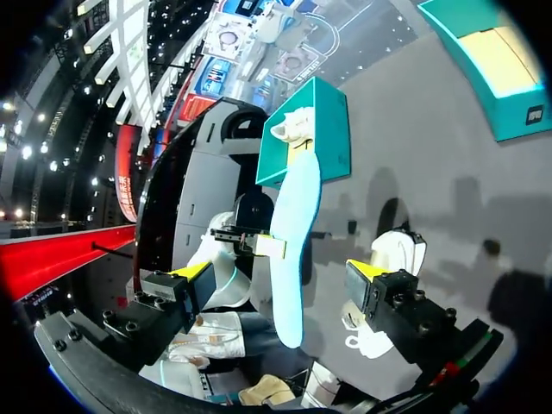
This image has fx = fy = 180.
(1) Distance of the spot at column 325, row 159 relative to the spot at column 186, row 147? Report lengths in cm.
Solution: 251.6 centimetres
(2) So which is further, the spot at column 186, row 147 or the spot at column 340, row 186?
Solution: The spot at column 186, row 147
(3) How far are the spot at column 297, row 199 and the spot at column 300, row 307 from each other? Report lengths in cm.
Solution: 12.5 centimetres
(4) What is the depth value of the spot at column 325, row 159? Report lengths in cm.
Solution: 44.0 centimetres
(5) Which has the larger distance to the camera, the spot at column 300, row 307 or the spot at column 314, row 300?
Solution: The spot at column 314, row 300
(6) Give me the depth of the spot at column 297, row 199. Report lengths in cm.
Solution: 21.9 centimetres
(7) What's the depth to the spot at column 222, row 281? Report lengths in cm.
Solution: 39.1 centimetres
